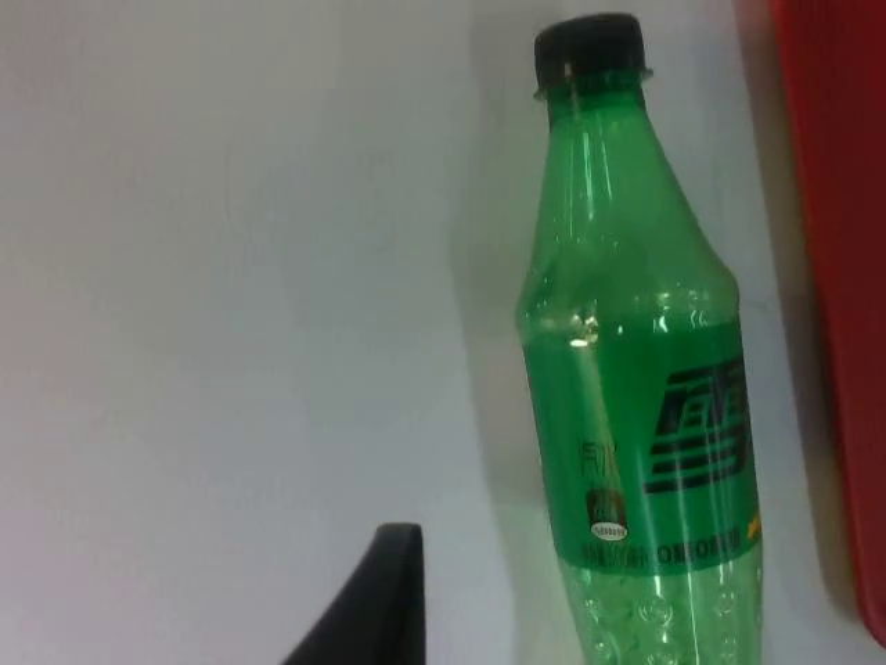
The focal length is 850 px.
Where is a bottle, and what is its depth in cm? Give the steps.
Position in the image: (629, 326)
Edges: (524, 354), (739, 333)
Apparent span = √((739 − 524)² + (354 − 333)²) = 216 px
True span ≈ 5.4 cm
Depth = focal length × true span / apparent span = 850 × 5.4 / 216 = 21.2 cm
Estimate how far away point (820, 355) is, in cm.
28.0
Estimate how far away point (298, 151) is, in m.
0.241
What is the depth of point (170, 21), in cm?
23.2
